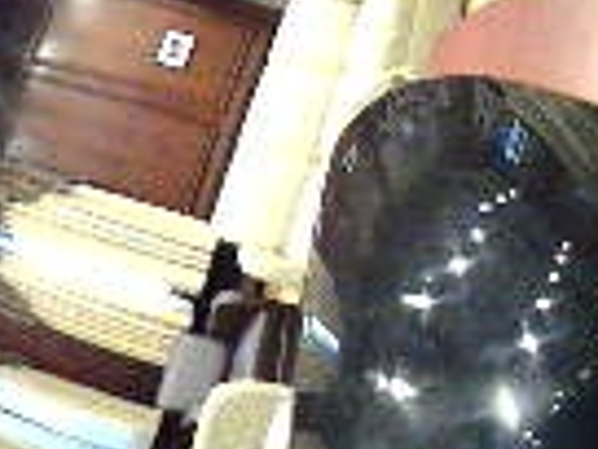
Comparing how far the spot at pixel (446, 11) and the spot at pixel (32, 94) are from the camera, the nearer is the spot at pixel (446, 11).
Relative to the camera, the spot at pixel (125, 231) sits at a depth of 3.09 m.
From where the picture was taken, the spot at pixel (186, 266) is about 3.26 m away.
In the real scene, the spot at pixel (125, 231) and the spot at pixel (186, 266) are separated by 0.71 m, point to point.
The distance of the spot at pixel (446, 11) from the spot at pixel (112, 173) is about 3.14 m.
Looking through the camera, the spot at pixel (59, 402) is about 2.70 m away.
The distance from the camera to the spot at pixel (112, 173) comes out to 3.14 m.
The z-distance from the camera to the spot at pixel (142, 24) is 3.05 m.
